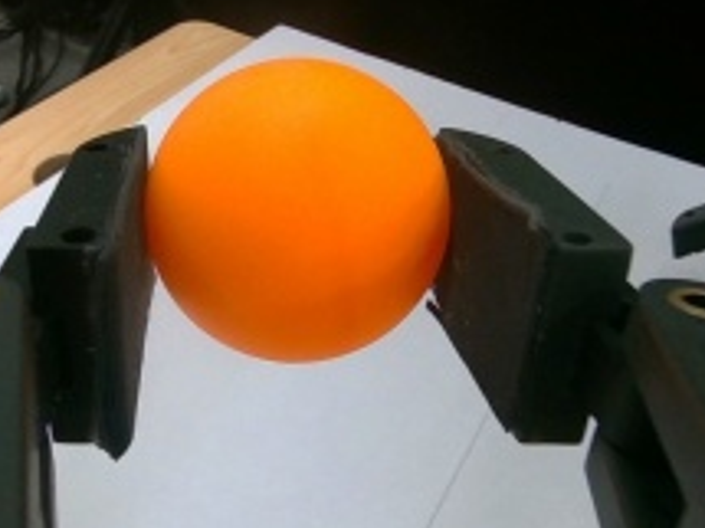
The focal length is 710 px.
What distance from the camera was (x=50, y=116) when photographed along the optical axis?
526 mm

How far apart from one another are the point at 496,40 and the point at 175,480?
1.114 metres

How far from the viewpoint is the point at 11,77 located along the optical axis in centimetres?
177.6

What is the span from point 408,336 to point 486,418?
58 mm

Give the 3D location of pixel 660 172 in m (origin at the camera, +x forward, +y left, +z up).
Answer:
(0.531, -0.212, 0.065)

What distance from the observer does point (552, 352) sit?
0.278 feet

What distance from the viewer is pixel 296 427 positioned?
33.1cm

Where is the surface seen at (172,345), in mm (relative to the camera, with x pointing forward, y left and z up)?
(353, 92, -42)

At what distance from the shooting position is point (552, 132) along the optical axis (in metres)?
0.555

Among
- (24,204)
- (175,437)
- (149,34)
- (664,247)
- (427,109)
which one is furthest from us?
(149,34)

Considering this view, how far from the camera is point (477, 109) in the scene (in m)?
0.566

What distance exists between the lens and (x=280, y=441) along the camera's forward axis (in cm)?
32.5

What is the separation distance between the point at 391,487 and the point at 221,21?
57.14 inches

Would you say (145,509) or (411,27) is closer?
(145,509)

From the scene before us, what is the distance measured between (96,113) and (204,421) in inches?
12.41

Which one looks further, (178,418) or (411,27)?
(411,27)

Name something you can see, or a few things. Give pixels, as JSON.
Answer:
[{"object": "ball", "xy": [296, 208]}]

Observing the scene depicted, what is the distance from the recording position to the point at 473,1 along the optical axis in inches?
49.12
